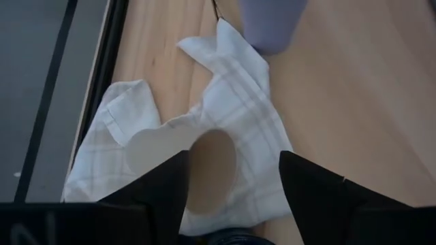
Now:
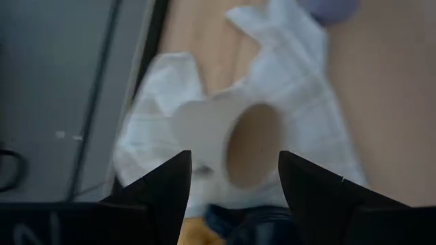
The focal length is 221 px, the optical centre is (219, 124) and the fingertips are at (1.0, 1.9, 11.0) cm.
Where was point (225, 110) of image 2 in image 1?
[182, 136]
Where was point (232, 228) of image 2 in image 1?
out of view
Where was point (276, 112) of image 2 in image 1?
[230, 136]
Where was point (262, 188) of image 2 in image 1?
[221, 212]
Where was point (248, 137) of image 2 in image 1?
[204, 163]
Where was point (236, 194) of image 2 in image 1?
[195, 221]
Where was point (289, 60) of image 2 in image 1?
[238, 87]
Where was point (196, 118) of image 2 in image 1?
[151, 148]
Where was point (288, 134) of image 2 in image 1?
[241, 157]
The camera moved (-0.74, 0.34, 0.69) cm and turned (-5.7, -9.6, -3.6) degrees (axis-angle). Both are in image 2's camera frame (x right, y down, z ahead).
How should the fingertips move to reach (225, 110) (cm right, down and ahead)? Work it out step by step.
Match in image 1: (182, 136)
Lens distortion: small
With the camera's turn undone = (182, 136) rotated by (5.7, 9.6, 3.6) degrees = (219, 113)
Parallax in x = 219 − 225 = -6 px, too small to triangulate
Estimated depth ≈ 19.6 cm
Right of the camera = (x − centre x) × depth ÷ focal length = (225 − 219) × 19.6 ÷ 221 = 0.5 cm
Down from the camera = (y − centre y) × depth ÷ focal length = (110 − 124) × 19.6 ÷ 221 = -1.2 cm
Offset = (right, down, depth) − fingertips = (0.5, -1.2, 19.6) − (1.0, 1.9, 11.0) = (-0.5, -3.1, 8.6) cm
Is that point where the fingertips would close? no
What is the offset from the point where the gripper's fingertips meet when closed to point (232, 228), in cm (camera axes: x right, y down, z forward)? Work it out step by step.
Match in image 1: out of view, so can't triangulate
Estimated depth ≈ 21.1 cm
Right of the camera = (x − centre x) × depth ÷ focal length = (232 − 219) × 21.1 ÷ 221 = 1.2 cm
Down from the camera = (y − centre y) × depth ÷ focal length = (228 − 124) × 21.1 ÷ 221 = 9.9 cm
Offset = (right, down, depth) − fingertips = (1.2, 9.9, 21.1) − (1.0, 1.9, 11.0) = (0.2, 8.0, 10.1) cm
Is that point where the fingertips would close? no
